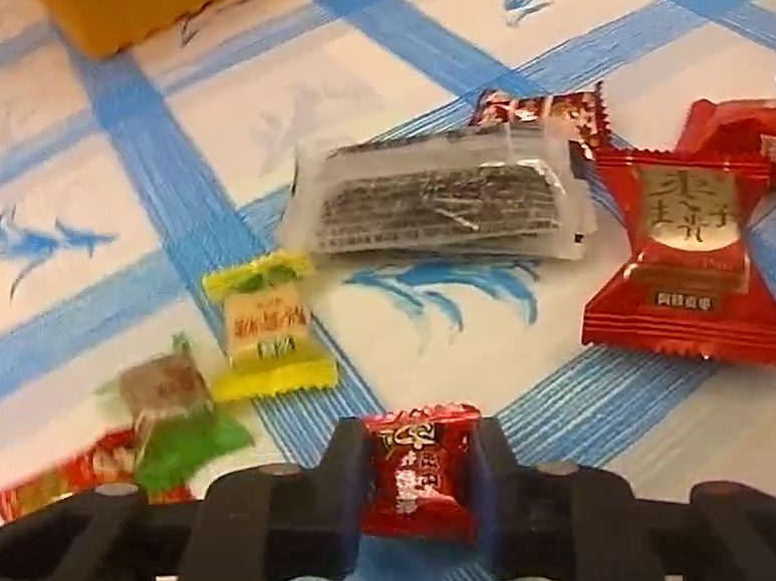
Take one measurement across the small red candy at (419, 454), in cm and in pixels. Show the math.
Actual span ≈ 2.6 cm
Edges: (416, 540), (422, 406)
Span in pixels = sqrt((422 - 416)^2 + (540 - 406)^2) = 134 px
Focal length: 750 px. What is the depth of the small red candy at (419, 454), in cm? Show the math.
Distance = focal length * actual span / span in pixels = 750 * 2.6 / 134 = 14.6 cm
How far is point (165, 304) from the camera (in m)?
0.22
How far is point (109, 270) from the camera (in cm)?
23.2
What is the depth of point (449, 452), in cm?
13.9
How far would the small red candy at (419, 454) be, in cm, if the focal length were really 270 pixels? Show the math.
Distance = focal length * actual span / span in pixels = 270 * 2.6 / 134 = 5.2 cm
